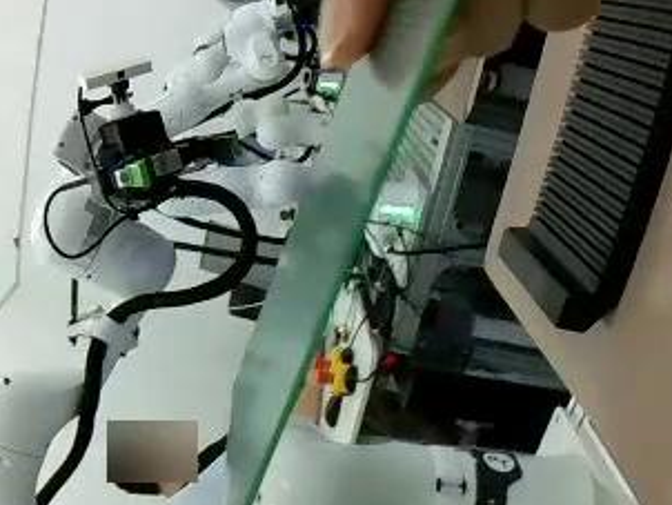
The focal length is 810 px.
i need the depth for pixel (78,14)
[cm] 428.0 centimeters
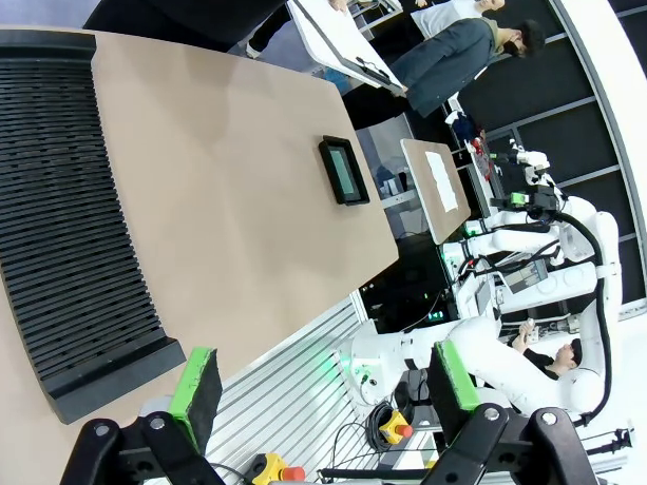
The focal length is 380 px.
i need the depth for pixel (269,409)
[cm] 77.3 centimeters
